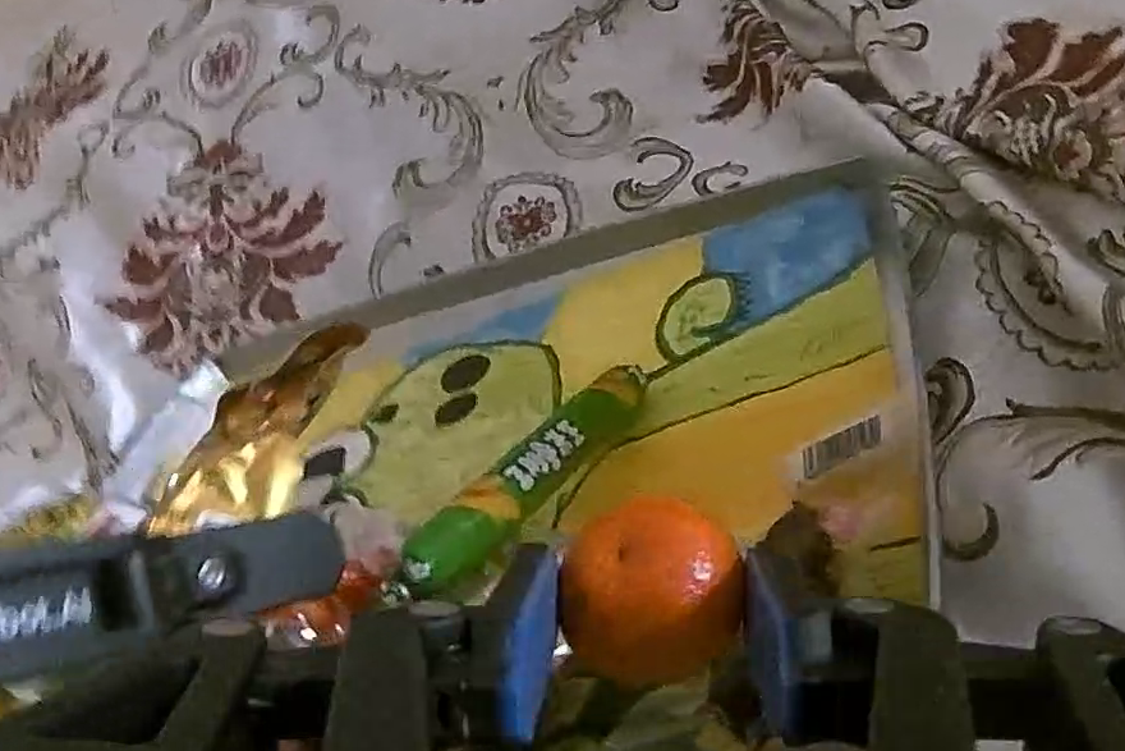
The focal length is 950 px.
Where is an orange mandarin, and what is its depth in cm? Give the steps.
Location: (653, 586)
Edges: (652, 494), (652, 686)
Span in pixels = 686 - 494 = 192 px
Real span ~ 2.8 cm
Depth = focal length * real span / span in pixels = 950 * 2.8 / 192 = 13.9 cm
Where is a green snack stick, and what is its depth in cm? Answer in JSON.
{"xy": [529, 481], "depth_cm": 26.0}
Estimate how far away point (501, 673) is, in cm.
9.4
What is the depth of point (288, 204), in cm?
54.0
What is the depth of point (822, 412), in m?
0.286
